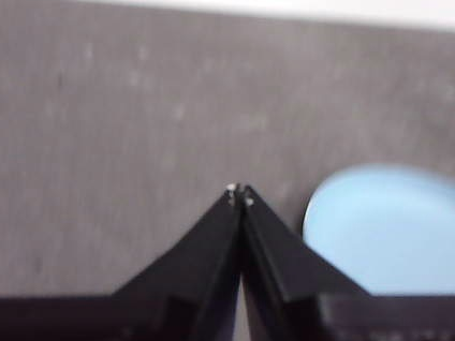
What's the approach-axis offset to the light-blue plate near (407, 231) from the fingertips?
[1] 11.8 cm
[2] 60.3 cm
[3] 20.4 cm
[4] 35.0 cm
[3]

How far sideways must you move the gripper to be aligned with the light-blue plate?
[1] left: 12.9 cm
[2] right: 12.9 cm
[2]

Up or down from the gripper's aim in the wrist cam: how far to the light-blue plate?
[1] up: 15.2 cm
[2] down: 15.2 cm
[2]

